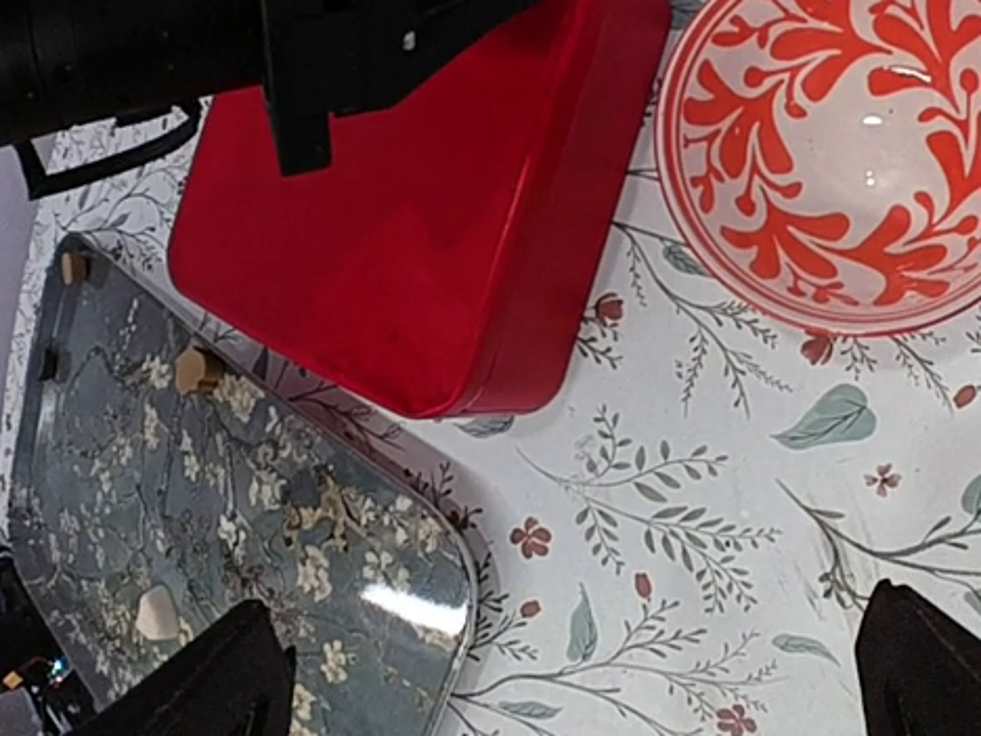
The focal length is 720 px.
- nearest to tool tip (the red-and-white patterned bowl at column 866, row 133 vs the red box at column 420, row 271): The red box
